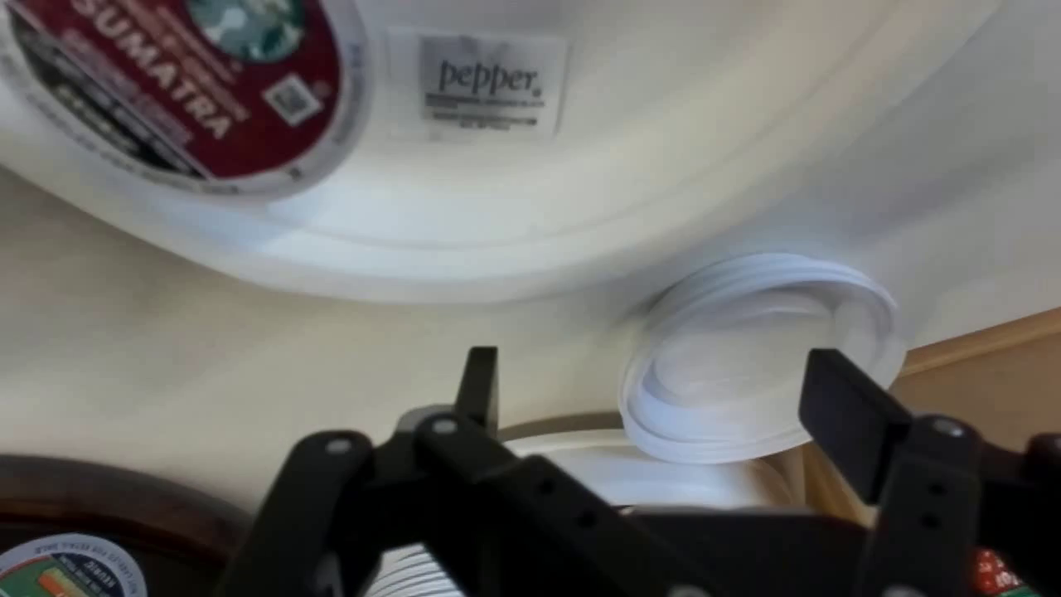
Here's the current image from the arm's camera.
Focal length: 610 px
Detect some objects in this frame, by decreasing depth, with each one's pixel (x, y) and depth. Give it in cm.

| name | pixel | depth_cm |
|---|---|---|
| white plastic lid | [715, 375] | 22.3 |
| white plastic lid | [606, 461] | 21.8 |

